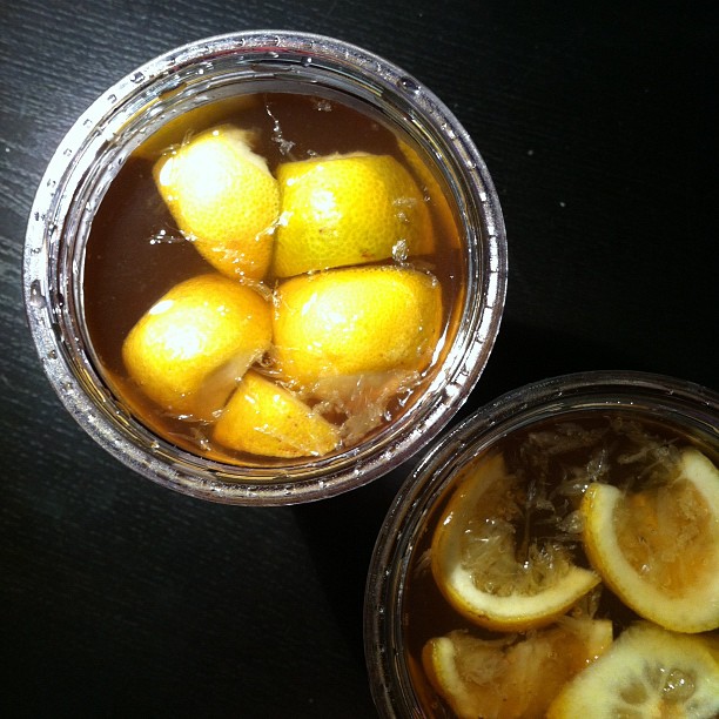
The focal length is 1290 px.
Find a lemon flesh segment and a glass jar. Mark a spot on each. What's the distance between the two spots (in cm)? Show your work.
Lemon flesh segment: pixel (495, 557), depth ≈ 27.9 cm
Glass jar: pixel (168, 102), depth ≈ 27.3 cm
Offset in the image plane ≈ 12.0 cm
Depth offset = 27.9 − 27.3 = 0.6 cm
Straight-line distance = √(offset in the image plane² + depth offset²) = √(12.0² + 0.6²) = 12.0 cm
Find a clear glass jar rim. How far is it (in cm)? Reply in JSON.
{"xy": [98, 401], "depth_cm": 26.8}
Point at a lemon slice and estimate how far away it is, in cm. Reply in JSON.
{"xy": [660, 545], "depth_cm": 27.9}
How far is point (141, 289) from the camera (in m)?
0.27
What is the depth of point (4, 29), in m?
0.30
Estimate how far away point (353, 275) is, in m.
0.27
